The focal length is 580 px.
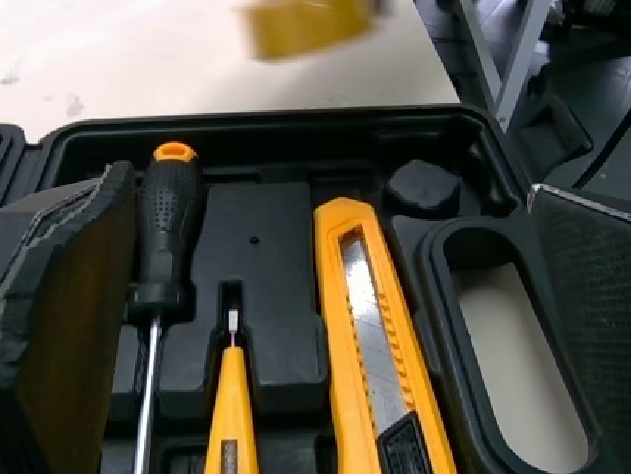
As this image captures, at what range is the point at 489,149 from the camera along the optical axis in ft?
0.77

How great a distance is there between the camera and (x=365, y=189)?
0.24 m

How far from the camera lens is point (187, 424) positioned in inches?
6.46

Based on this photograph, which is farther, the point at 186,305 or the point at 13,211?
the point at 186,305

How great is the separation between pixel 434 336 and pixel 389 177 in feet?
0.28

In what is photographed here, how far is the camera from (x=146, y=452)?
0.15 meters

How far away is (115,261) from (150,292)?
108mm

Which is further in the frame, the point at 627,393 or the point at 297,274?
the point at 297,274

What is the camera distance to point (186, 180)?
0.22 metres

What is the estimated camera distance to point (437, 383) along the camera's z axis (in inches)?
6.57

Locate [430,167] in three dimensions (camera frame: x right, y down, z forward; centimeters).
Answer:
(4.6, -2.9, 23.7)

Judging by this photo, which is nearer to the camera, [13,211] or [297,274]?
[13,211]

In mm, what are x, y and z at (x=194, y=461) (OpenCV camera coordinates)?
(-33, 61, 157)

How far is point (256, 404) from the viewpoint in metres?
0.17

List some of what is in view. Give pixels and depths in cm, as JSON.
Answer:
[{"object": "knife", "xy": [380, 379], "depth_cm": 16.7}]

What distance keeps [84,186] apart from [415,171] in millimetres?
171

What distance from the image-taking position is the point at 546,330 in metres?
0.18
